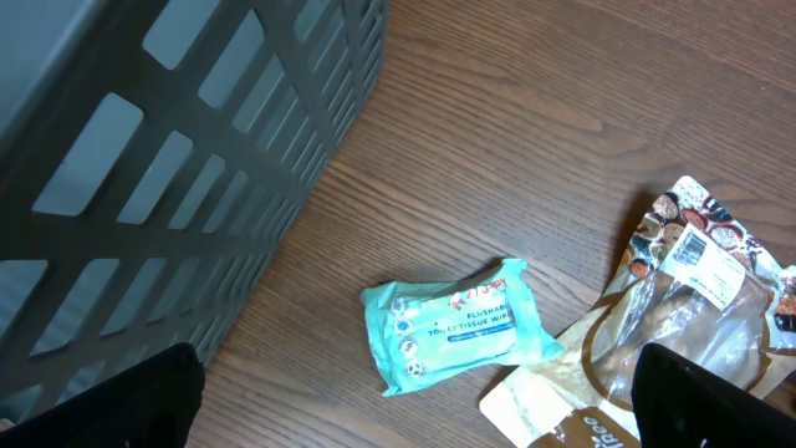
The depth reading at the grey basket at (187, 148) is 0.128 m.
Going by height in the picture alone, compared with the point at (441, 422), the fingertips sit higher.
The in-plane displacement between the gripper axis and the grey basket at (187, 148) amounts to 0.067 m to the left and 0.038 m up.
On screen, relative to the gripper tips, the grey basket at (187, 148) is higher.
